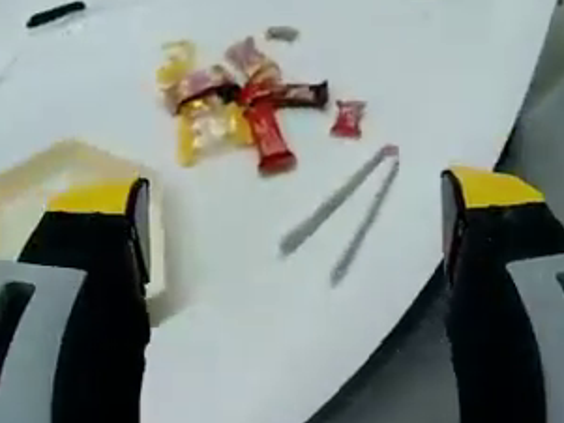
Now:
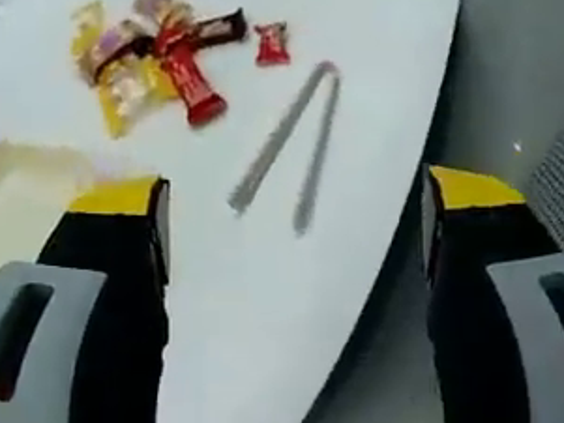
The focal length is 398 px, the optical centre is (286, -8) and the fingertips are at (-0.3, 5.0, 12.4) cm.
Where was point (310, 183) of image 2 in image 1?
[352, 245]
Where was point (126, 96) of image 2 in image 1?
[205, 132]
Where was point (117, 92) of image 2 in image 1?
[197, 127]
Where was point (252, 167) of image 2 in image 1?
[306, 220]
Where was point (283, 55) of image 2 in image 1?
[356, 130]
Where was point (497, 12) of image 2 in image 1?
[550, 128]
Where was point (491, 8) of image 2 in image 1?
[546, 124]
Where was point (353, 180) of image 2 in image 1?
[390, 250]
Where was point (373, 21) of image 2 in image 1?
[440, 117]
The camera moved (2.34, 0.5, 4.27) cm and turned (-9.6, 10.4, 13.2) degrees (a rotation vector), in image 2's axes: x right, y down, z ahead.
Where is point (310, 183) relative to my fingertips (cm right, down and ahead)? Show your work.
Same point in image 1: (352, 245)
Lens distortion: too large to triangulate
Estimated depth ≈ 25.5 cm
Right of the camera ≈ 1.7 cm
Down from the camera ≈ 13.3 cm
From the fingertips = (right, down, depth) − fingertips = (1.7, 13.3, 25.5) − (-0.3, 5.0, 12.4) = (2.0, 8.3, 13.1) cm
Is that point where the fingertips would close? no
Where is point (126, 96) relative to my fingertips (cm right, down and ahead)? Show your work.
Same point in image 1: (205, 132)
Lens distortion: too large to triangulate
Estimated depth ≈ 32.3 cm
Right of the camera ≈ -14.1 cm
Down from the camera ≈ 9.1 cm
From the fingertips = (right, down, depth) − fingertips = (-14.1, 9.1, 32.3) − (-0.3, 5.0, 12.4) = (-13.8, 4.1, 19.9) cm
Is that point where the fingertips would close? no
